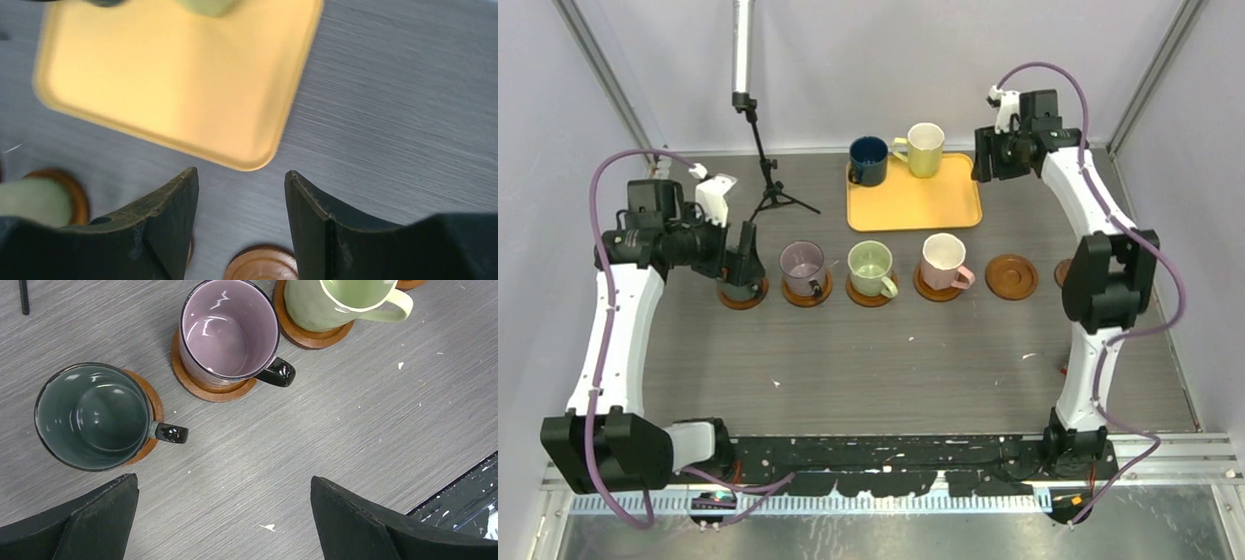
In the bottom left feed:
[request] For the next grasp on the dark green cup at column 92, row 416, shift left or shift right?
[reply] Left, as far as I can tell.
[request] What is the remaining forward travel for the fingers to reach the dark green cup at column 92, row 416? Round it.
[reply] Around 0.14 m forward.
